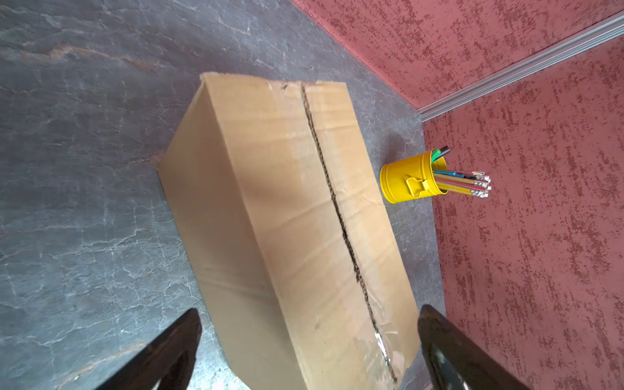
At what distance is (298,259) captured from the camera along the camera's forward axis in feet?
0.43

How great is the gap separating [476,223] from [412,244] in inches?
9.66

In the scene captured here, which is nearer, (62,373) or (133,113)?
(62,373)

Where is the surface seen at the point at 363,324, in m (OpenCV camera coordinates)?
(0.038, 0.087, 0.155)

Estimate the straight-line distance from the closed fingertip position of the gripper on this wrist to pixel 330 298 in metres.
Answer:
0.05

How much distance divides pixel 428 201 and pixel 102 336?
2.399 ft

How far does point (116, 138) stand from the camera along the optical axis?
0.21m

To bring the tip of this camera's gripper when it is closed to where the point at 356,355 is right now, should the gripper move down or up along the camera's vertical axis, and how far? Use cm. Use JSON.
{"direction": "down", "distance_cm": 5.0}

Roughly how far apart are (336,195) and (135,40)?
276mm

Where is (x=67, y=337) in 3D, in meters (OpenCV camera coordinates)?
(-0.192, 0.106, 0.173)

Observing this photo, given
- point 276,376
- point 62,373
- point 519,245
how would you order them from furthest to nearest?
point 519,245 → point 62,373 → point 276,376

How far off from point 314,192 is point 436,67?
67.0 cm

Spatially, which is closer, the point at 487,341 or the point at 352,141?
the point at 352,141

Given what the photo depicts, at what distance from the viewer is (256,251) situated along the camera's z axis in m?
0.12

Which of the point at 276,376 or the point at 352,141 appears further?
the point at 352,141

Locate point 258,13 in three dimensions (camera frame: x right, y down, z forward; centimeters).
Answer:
(-8.5, -28.0, 36.4)

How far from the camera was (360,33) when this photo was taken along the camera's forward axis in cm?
51.9

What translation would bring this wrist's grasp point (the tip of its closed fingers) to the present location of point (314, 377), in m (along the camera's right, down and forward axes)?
(0.003, 0.045, 0.028)

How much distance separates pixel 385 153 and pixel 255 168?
49.2cm

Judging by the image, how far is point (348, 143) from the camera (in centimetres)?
18.4

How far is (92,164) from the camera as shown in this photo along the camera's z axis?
20.1 cm

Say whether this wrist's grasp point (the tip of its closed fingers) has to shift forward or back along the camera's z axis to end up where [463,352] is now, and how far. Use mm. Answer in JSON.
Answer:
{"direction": "back", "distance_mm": 26}

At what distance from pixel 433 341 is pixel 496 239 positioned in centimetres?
70.3

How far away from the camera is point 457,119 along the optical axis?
72.6 centimetres

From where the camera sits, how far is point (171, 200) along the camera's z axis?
217 millimetres

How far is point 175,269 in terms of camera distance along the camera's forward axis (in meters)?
0.23

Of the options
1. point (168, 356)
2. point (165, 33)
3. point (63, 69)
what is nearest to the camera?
point (168, 356)
